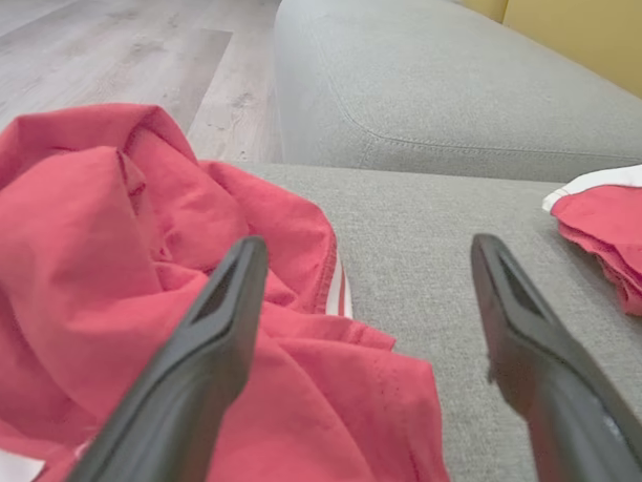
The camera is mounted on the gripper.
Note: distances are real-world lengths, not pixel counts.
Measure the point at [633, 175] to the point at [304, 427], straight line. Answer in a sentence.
The Euclidean distance from the point at [633, 175] to the point at [304, 427] measures 28.0 centimetres.

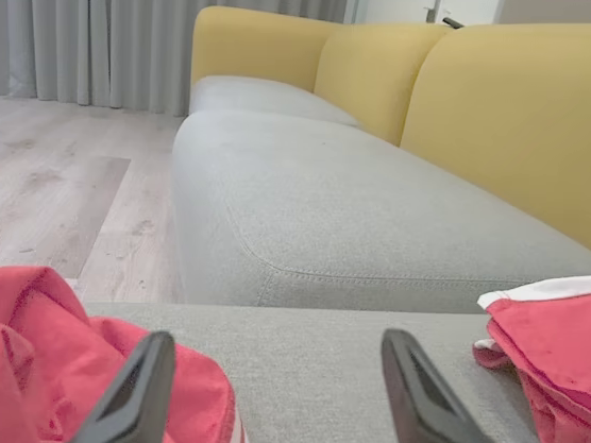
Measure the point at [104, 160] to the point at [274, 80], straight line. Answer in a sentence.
The Euclidean distance from the point at [104, 160] to the point at [274, 80] measures 101.3 centimetres.

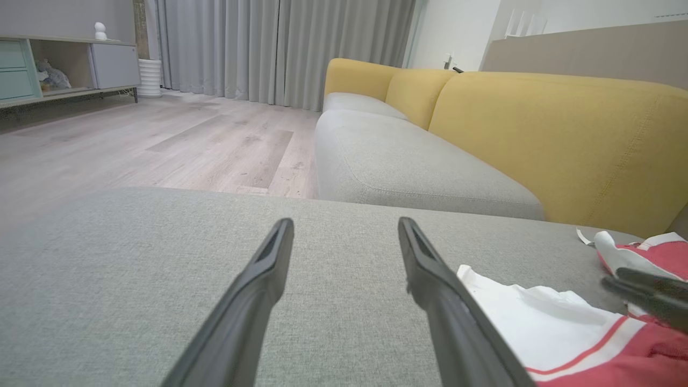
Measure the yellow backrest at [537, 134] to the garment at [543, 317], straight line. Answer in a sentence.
The Euclidean distance from the yellow backrest at [537, 134] to the garment at [543, 317] measures 78.9 centimetres.

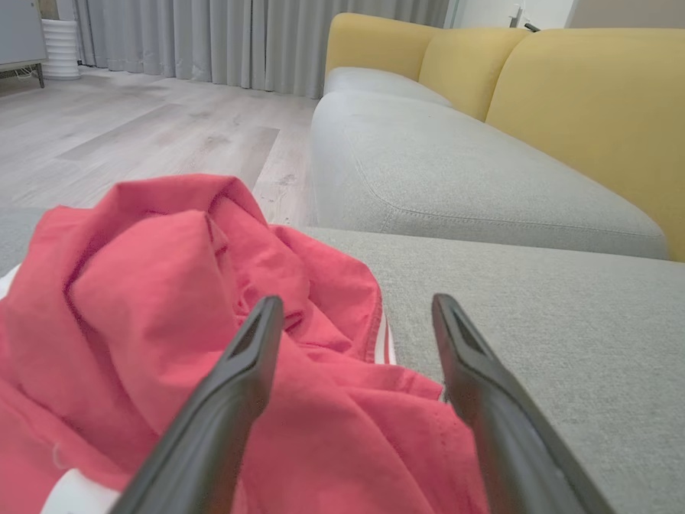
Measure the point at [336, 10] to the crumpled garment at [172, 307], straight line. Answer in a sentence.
The Euclidean distance from the point at [336, 10] to the crumpled garment at [172, 307] measures 357.6 centimetres.

